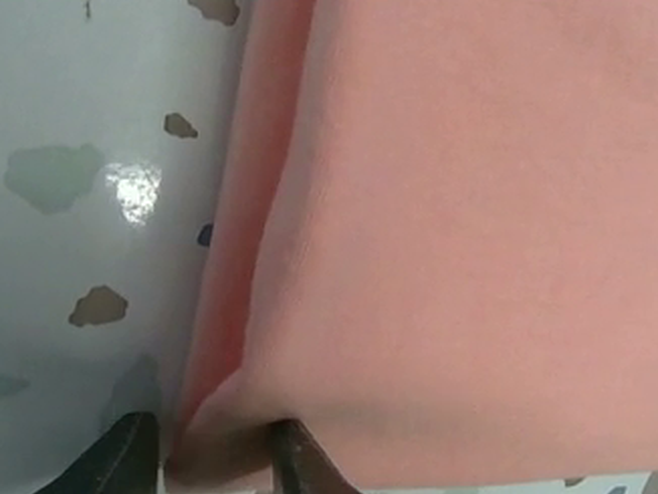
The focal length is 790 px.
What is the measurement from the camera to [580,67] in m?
0.146

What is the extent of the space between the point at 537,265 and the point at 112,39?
0.090 m

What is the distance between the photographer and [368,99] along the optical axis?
0.125 meters

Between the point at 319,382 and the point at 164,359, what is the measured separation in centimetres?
2.9

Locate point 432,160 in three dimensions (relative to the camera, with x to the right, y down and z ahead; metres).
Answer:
(0.017, -0.014, 0.136)

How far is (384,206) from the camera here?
133mm

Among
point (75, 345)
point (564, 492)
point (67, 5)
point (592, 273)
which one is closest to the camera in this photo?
point (67, 5)

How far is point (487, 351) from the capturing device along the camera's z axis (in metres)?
0.155

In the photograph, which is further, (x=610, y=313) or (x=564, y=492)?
(x=564, y=492)

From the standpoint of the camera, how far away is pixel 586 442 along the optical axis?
0.592 ft

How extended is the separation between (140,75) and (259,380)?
0.175 ft

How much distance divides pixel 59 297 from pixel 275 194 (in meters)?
0.040

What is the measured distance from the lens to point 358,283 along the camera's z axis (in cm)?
13.5

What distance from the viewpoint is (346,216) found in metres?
0.129

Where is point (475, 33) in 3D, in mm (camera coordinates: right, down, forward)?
(23, -34, 132)

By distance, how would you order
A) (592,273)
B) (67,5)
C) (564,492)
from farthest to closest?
(564,492) > (592,273) > (67,5)

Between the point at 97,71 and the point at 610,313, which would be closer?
the point at 97,71

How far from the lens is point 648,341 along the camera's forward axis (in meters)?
0.181

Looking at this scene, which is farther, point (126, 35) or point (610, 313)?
point (610, 313)

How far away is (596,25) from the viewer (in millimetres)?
144

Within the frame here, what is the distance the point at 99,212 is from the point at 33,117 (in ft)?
0.061

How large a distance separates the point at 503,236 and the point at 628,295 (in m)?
0.041

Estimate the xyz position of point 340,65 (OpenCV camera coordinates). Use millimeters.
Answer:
(1, -27, 121)
